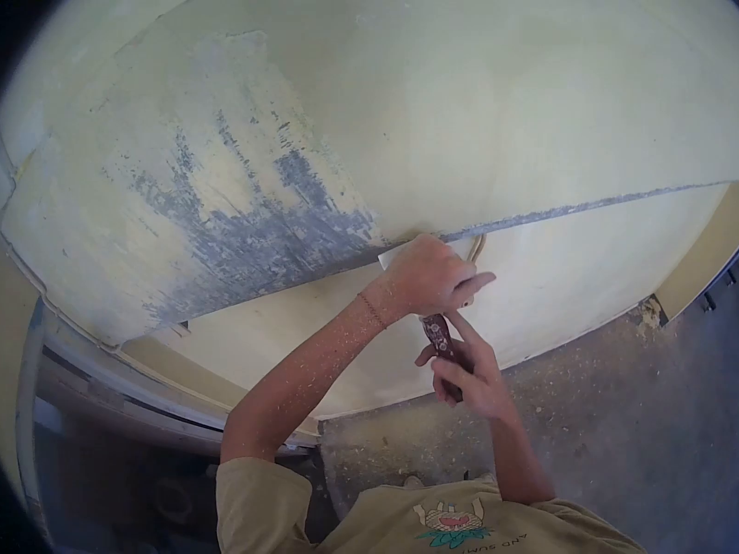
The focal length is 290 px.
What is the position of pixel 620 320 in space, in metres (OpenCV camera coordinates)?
(1.658, 0.286, 1.326)

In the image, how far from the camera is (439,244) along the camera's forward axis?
0.929 feet

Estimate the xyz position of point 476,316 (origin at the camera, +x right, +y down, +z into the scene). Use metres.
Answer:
(0.293, 0.109, 0.741)

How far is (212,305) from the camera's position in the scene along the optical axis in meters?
0.352

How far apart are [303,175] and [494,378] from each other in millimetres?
286

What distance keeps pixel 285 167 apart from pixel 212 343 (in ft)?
1.511

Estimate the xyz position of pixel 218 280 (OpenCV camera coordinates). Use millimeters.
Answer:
(-188, 4, 318)

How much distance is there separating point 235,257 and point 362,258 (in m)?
0.150

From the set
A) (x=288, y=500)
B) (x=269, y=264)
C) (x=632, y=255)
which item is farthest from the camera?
(x=632, y=255)

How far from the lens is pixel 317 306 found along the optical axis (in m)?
0.528

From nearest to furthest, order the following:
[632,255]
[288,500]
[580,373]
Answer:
[288,500], [632,255], [580,373]

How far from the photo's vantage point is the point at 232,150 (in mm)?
200

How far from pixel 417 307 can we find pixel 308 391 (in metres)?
0.147

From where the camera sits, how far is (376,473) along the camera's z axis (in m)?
1.214

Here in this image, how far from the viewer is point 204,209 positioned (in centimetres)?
23.6

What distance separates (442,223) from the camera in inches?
12.51

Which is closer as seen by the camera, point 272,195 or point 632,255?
point 272,195

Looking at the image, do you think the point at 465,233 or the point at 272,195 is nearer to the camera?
the point at 272,195

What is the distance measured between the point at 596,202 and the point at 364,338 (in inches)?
15.82

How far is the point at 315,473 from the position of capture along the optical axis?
1311 millimetres

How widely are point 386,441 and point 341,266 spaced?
1290mm

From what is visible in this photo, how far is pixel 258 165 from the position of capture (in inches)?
8.59

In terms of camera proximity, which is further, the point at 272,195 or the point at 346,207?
the point at 346,207
